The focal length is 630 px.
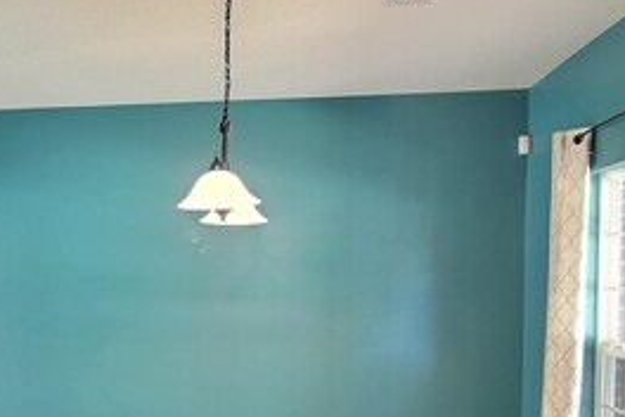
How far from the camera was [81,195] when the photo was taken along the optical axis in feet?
14.5

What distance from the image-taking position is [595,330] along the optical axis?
12.4 feet

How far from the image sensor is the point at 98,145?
4.47 m

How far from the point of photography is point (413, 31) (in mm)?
3596

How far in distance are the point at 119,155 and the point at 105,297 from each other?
1026mm

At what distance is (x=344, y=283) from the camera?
4507 mm

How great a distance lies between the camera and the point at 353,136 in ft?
15.3

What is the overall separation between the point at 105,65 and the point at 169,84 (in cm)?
54

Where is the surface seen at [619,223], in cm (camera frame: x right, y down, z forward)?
(150, 13, 379)

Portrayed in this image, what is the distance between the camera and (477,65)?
4.22 meters

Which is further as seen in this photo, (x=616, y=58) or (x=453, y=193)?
(x=453, y=193)

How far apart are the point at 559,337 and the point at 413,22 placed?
5.97 ft

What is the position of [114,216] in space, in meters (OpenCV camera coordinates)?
(-1.43, 0.05, 4.42)

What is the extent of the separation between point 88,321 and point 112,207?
84cm

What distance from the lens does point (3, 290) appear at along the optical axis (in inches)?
169

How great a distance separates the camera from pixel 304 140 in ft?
15.1

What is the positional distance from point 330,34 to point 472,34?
0.72 meters

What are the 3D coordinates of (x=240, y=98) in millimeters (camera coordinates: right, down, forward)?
(-537, -735, 4546)

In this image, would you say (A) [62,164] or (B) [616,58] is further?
(A) [62,164]

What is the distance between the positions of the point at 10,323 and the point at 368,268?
2.60 m
